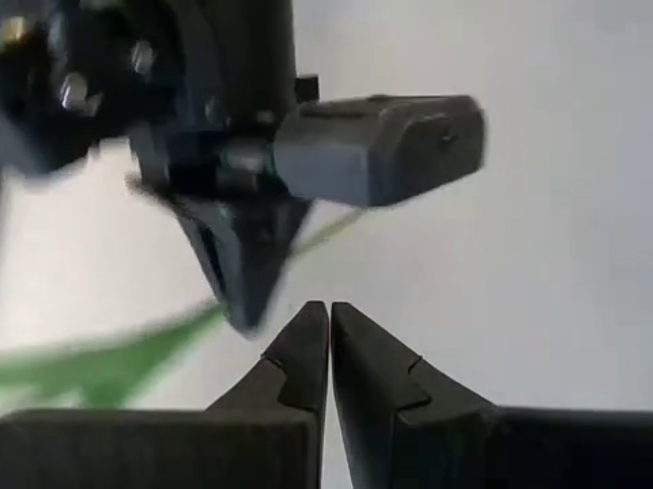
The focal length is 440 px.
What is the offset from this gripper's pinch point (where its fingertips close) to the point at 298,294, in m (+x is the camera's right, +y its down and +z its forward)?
(-0.024, 0.019, 0.240)

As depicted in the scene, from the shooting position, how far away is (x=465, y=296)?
32.0 centimetres

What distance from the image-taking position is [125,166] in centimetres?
43.7

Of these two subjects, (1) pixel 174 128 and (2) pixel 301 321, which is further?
(1) pixel 174 128

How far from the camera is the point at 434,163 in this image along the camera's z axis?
112mm

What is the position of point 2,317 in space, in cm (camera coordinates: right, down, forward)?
(-32.4, 7.3, 41.2)

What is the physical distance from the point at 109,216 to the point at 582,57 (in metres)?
0.437

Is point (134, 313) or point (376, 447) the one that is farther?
point (134, 313)

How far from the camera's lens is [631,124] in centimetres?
33.5

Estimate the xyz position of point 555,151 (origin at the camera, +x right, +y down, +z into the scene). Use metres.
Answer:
(0.170, -0.069, 0.341)

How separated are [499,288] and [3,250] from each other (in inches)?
18.96

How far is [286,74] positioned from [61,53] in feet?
0.228

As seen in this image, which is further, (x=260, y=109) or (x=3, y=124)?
(x=260, y=109)

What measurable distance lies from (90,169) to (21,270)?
127 mm

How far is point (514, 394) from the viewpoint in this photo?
29.3 centimetres

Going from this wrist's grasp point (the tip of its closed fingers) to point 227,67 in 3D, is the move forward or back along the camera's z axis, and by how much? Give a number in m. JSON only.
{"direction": "forward", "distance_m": 0.026}

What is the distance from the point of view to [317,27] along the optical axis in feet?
1.424

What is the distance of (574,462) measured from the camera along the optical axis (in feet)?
0.122

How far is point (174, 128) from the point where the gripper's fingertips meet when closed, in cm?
8.6

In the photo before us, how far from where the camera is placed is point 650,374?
0.923 ft

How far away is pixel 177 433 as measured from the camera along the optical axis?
3.3 cm

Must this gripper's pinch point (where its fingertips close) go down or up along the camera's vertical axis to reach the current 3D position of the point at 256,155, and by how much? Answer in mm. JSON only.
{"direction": "up", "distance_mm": 49}

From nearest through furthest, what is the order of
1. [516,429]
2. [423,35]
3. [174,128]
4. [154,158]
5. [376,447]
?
[516,429], [376,447], [174,128], [154,158], [423,35]

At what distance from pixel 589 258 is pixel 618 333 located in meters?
0.051

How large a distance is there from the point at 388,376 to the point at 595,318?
0.930 feet

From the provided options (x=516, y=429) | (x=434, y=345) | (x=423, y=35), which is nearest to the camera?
(x=516, y=429)

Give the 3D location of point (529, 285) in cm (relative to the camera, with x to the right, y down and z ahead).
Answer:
(13.9, 2.9, 31.4)
